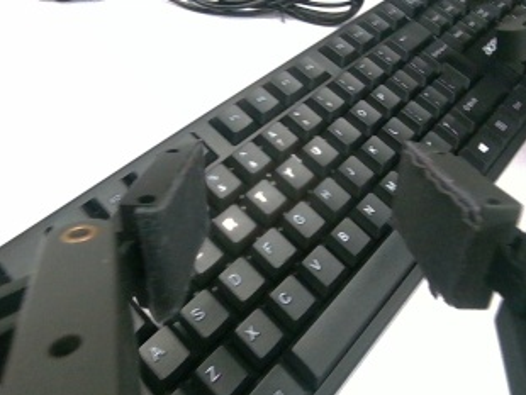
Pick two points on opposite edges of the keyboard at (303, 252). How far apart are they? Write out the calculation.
Actual size ≈ 12.9 cm
Opposite edges: (212, 111), (367, 350)
Apparent size = √((367 − 212)² + (350 − 111)²) = 285 px
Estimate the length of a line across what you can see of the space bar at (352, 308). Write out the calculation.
Actual size ≈ 1.5 cm
Opposite edges: (338, 296), (368, 322)
Apparent size = √((368 − 338)² + (322 − 296)²) = 40 px
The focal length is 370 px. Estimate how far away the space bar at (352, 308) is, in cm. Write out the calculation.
Distance from the camera = focal length × actual size ÷ apparent size = 370 × 1.5 ÷ 40 = 13.9 cm
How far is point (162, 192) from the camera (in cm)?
8.3
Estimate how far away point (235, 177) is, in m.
0.164
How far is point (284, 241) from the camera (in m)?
0.154
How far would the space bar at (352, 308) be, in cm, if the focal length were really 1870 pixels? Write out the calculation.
Distance from the camera = focal length × actual size ÷ apparent size = 1870 × 1.5 ÷ 40 = 70.1 cm
